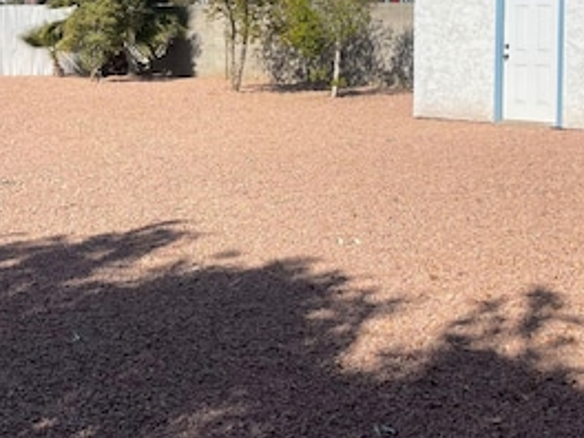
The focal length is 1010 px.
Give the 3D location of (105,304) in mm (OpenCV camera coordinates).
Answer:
(-1122, 502, 6157)

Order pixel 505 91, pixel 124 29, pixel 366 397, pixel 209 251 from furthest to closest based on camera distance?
pixel 124 29 → pixel 505 91 → pixel 209 251 → pixel 366 397

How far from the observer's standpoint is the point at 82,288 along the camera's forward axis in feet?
21.3

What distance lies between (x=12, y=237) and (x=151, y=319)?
8.32 ft

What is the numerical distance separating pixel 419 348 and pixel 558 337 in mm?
771

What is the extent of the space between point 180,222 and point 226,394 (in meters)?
3.88

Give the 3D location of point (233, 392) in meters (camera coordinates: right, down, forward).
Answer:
(-0.27, 0.79, 4.75)

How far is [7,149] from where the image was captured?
13111 mm

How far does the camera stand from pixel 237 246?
24.8 ft

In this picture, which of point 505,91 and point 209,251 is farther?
point 505,91

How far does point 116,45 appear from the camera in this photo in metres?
25.2

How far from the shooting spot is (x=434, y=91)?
1587cm

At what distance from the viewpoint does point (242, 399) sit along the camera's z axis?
467cm

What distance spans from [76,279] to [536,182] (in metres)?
5.11

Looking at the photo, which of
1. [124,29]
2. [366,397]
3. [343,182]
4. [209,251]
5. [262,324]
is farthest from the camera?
[124,29]

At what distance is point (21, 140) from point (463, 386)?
10.5 m

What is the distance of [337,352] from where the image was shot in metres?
5.28

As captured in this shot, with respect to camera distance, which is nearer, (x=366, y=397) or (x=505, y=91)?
(x=366, y=397)

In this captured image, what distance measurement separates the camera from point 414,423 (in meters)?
4.41

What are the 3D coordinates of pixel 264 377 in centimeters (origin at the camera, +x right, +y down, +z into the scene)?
(-13, 75, 495)

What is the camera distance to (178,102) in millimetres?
19675

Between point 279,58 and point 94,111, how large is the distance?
21.5ft
